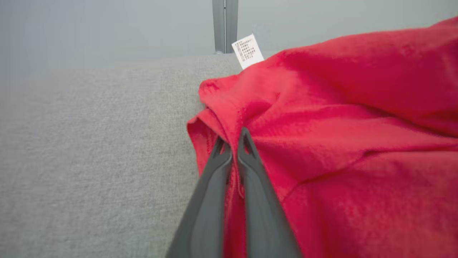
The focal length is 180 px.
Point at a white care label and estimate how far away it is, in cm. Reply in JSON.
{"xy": [245, 47], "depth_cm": 18.7}
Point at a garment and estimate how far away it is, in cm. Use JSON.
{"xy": [344, 106], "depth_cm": 14.4}
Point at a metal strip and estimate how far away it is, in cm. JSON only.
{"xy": [220, 40], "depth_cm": 56.4}
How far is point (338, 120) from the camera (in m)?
0.137
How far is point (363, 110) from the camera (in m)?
0.140
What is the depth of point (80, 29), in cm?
47.2
